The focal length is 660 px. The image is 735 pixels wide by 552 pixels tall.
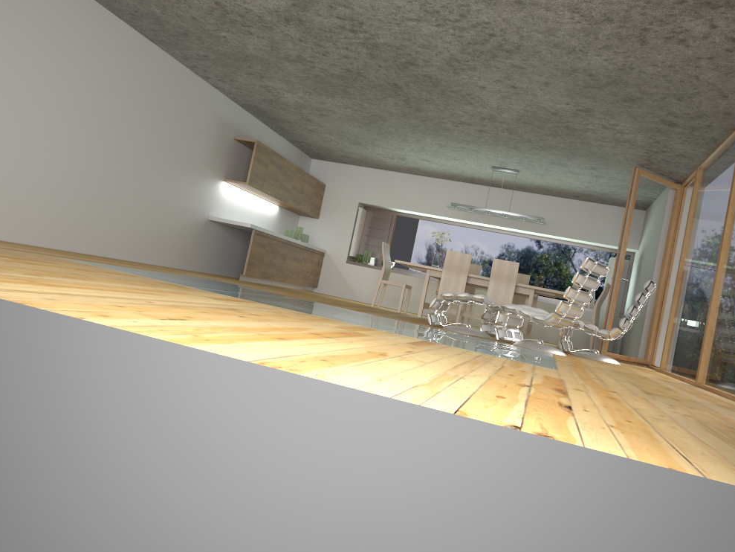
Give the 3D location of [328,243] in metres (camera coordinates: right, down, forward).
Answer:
(-0.73, -0.60, 12.21)

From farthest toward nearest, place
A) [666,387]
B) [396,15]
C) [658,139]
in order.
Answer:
[658,139] → [396,15] → [666,387]

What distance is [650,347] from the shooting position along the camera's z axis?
337 inches

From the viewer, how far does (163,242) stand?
8271mm

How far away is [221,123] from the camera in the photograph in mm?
9043

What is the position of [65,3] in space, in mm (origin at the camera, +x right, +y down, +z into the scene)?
(-2786, -2508, 5989)

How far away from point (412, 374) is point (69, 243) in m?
5.59

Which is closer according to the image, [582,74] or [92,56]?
[582,74]

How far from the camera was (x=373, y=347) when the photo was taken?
9.44 feet

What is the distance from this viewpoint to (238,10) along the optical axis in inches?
230

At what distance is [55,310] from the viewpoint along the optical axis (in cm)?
186

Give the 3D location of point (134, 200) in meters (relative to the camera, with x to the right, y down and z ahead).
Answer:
(-2.68, -0.87, 7.55)

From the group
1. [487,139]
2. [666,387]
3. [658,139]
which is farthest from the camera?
[487,139]

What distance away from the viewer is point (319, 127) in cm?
973

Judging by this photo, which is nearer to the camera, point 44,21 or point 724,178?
point 44,21

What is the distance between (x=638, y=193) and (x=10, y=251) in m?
7.00

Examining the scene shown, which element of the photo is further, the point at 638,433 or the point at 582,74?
the point at 582,74

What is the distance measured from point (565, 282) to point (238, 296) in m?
8.03

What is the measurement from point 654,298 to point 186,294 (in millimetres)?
6766

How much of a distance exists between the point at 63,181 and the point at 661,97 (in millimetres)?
5671

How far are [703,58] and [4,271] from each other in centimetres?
485

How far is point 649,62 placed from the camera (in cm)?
516

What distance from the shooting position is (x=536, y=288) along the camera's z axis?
9018 mm
